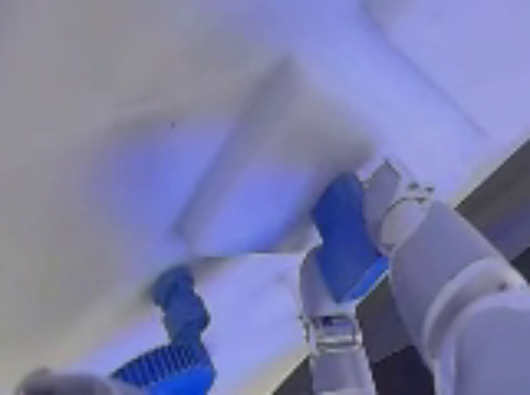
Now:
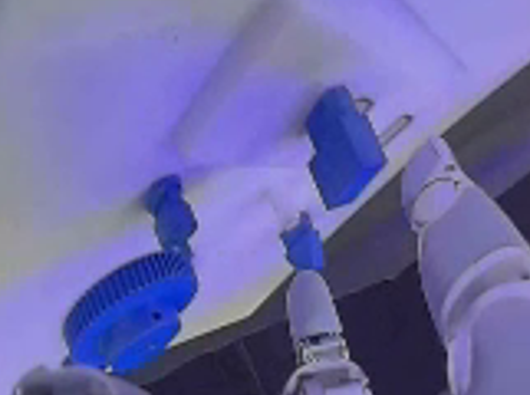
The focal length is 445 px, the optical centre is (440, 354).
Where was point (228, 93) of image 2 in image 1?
[235, 181]
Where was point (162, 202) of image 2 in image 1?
[171, 294]
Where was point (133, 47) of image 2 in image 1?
[127, 138]
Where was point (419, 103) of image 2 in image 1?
[437, 175]
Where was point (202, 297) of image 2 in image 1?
[219, 386]
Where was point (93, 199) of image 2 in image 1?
[98, 296]
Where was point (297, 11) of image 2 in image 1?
[305, 89]
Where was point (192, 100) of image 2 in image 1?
[197, 189]
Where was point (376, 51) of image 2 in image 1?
[393, 125]
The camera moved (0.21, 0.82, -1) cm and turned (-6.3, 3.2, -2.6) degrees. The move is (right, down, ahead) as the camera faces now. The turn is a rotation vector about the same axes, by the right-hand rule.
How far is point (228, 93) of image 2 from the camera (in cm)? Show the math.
Same point in image 1: (235, 181)
Lens distortion: too large to triangulate
Estimated depth: about 10.2 cm
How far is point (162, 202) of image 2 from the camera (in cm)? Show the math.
Same point in image 1: (171, 294)
Lens distortion: too large to triangulate
Estimated depth: about 12.3 cm
